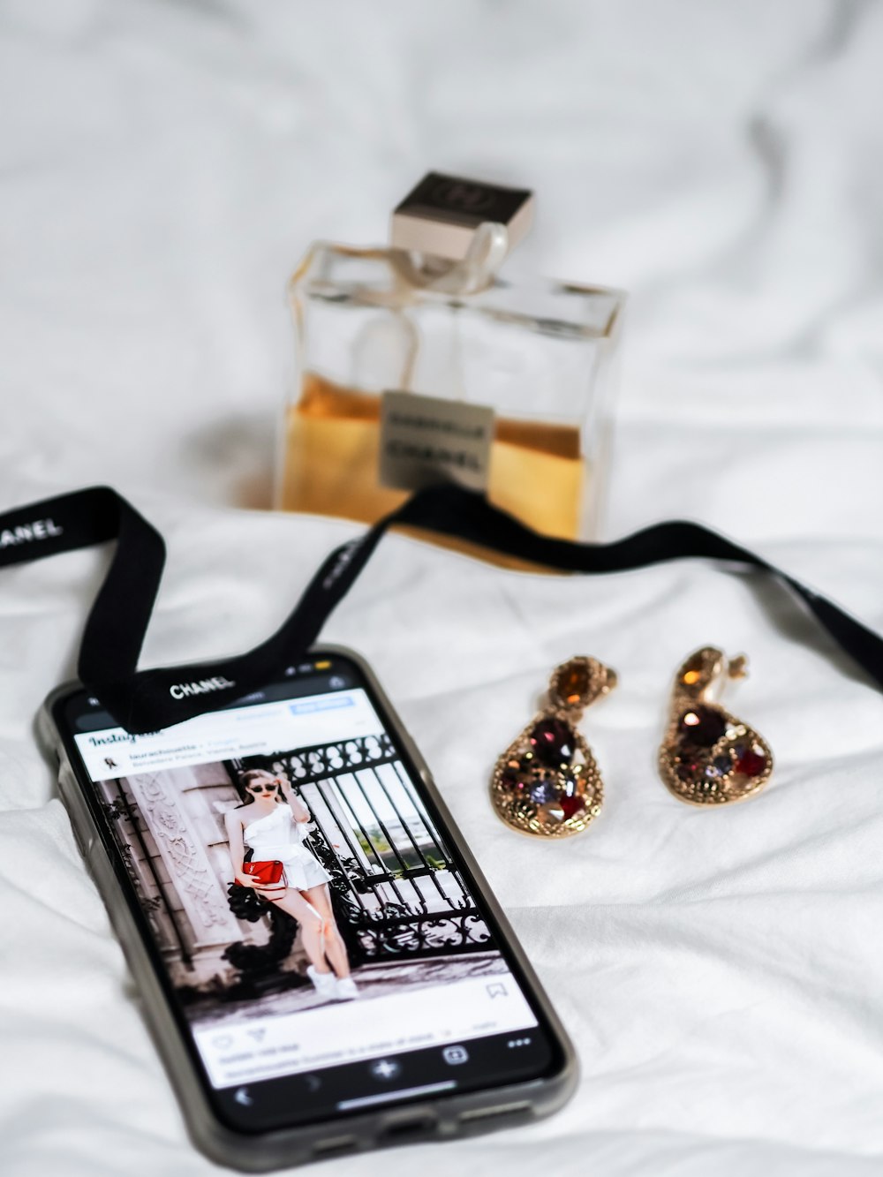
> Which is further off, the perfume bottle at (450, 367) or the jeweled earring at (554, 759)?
the perfume bottle
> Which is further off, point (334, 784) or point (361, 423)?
point (361, 423)
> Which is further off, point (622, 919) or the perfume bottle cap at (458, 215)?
the perfume bottle cap at (458, 215)
